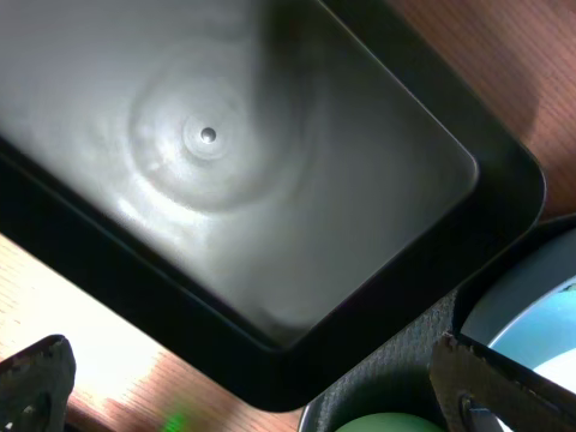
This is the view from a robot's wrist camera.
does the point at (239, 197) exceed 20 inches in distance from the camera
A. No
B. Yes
A
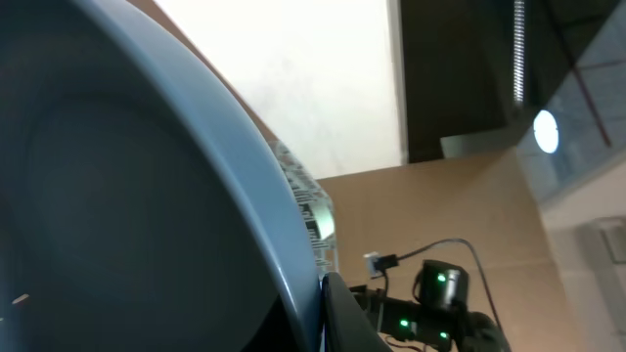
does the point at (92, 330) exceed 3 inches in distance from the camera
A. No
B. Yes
B
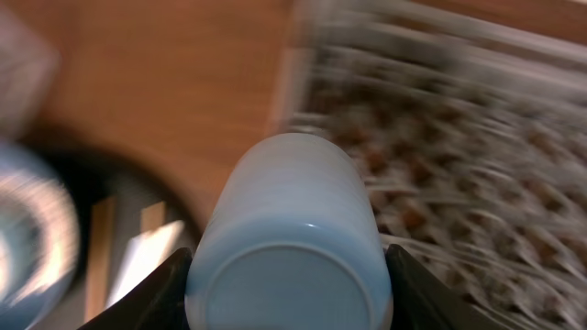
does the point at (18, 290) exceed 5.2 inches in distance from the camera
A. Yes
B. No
A
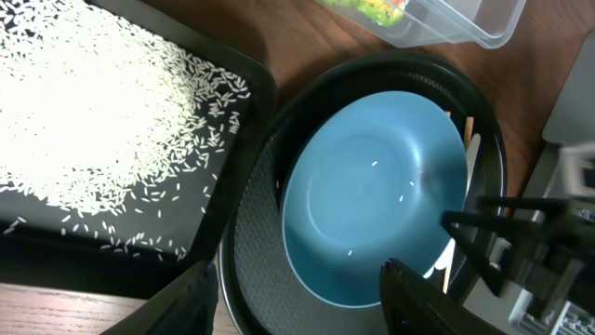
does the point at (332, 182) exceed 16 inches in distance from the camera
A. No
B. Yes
A
